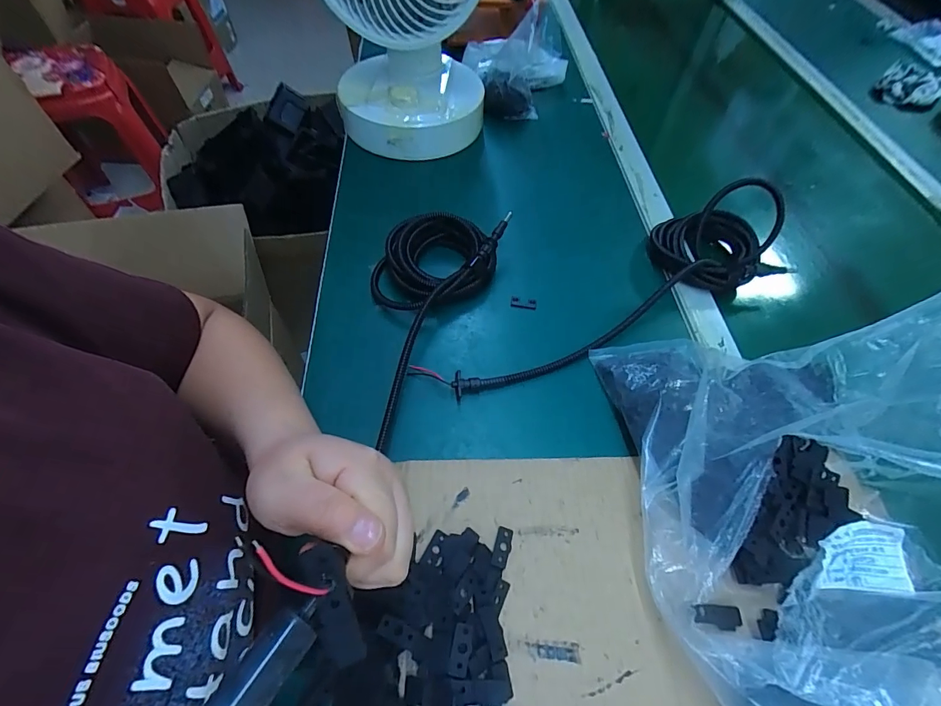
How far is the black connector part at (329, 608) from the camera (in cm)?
16.5
